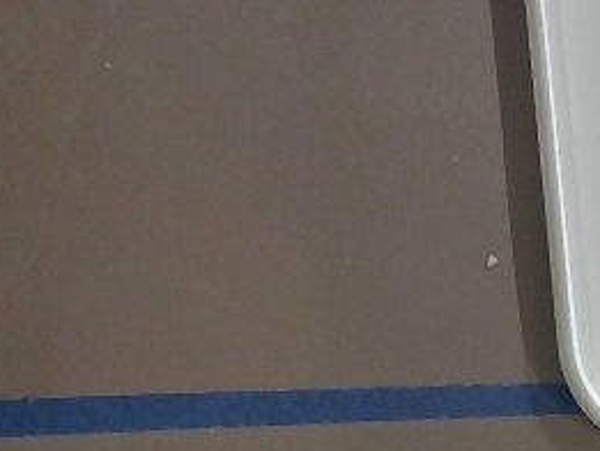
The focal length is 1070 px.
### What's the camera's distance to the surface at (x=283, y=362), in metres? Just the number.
0.297

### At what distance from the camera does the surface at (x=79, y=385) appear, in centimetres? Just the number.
28.5

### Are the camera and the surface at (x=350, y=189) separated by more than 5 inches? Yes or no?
yes

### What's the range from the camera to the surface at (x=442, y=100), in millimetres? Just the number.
327

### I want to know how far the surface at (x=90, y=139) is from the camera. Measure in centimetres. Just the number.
30.1

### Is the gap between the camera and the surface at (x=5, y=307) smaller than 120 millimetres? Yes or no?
no

